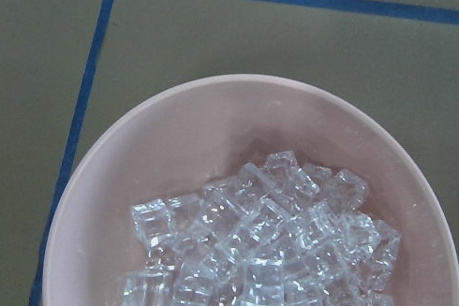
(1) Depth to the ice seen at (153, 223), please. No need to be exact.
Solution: I'd estimate 27 cm.
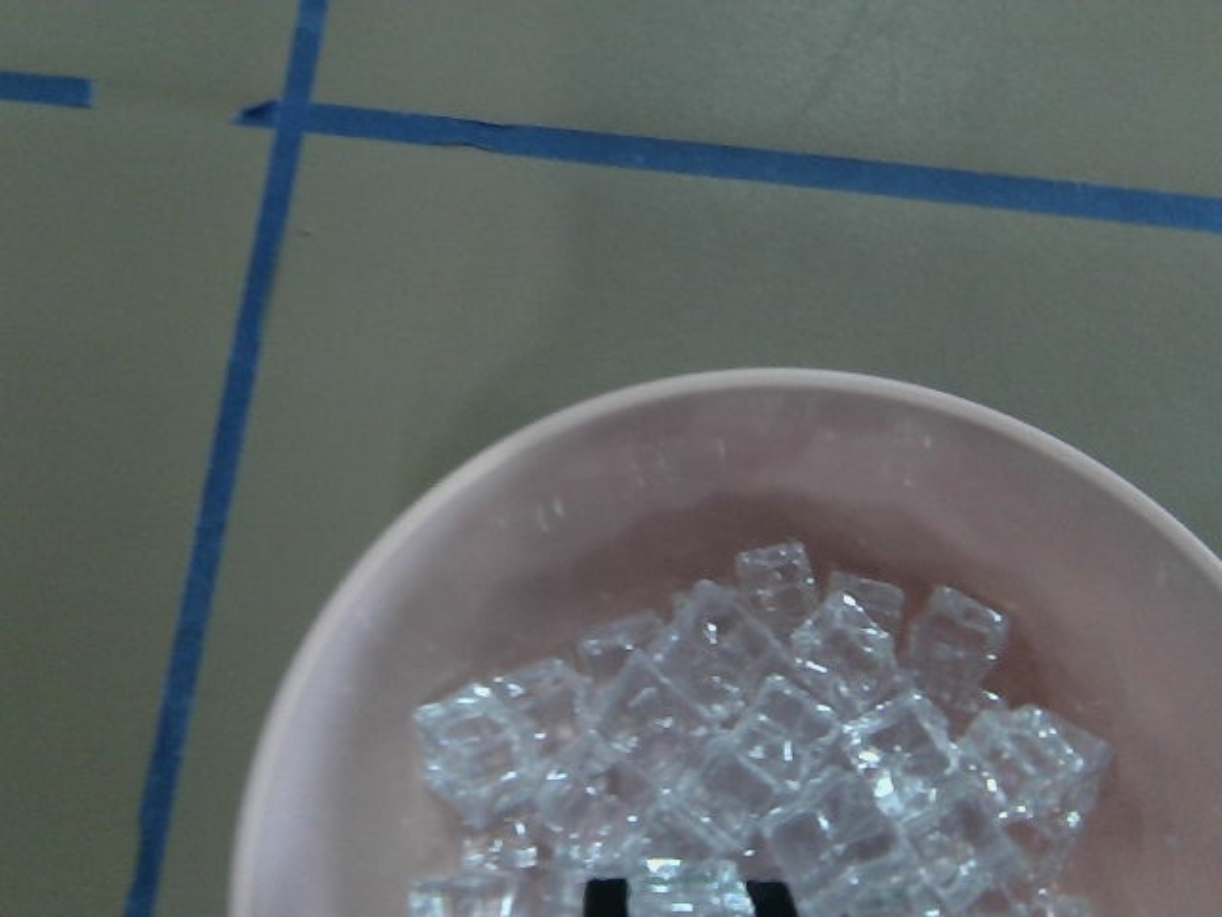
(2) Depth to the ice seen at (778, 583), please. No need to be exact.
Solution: I'd estimate 22 cm.
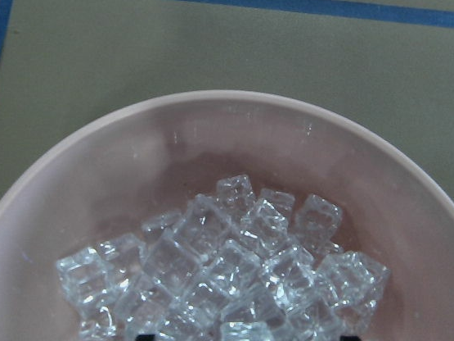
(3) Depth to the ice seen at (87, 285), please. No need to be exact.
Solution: I'd estimate 19 cm.
